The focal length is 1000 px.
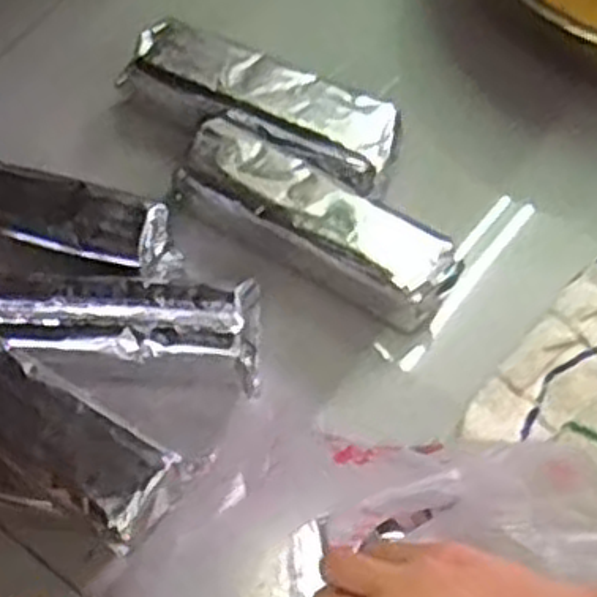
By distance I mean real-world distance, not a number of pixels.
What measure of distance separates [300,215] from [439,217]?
0.591ft

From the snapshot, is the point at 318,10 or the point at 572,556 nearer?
the point at 572,556

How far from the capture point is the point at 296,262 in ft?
1.94

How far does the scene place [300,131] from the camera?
1.933 feet

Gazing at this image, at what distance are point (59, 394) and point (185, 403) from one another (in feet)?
0.36

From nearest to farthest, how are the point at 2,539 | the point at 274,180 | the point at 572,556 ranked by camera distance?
1. the point at 572,556
2. the point at 2,539
3. the point at 274,180

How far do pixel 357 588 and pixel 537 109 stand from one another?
395 millimetres

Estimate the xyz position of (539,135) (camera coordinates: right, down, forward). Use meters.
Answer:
(0.159, -0.108, 0.685)

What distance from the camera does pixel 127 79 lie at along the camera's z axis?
62.3 centimetres

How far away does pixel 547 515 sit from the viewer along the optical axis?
431 millimetres

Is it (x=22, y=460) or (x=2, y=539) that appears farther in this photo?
(x=2, y=539)

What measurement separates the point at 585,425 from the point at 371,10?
35.4cm

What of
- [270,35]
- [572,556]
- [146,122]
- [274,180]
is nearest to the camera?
[572,556]

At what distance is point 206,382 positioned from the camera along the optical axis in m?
0.57

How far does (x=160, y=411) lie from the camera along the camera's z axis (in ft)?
1.84

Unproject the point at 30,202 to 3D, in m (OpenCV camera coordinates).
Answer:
(-0.148, -0.052, 0.555)

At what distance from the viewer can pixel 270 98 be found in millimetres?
588

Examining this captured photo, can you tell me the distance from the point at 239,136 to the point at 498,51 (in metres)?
0.20

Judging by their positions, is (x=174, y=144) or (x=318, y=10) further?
(x=318, y=10)

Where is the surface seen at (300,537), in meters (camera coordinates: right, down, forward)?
(0.001, 0.117, 0.483)

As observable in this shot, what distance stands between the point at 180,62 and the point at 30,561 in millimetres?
297

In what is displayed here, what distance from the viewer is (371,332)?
0.60 metres

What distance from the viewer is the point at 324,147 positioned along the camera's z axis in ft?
1.94
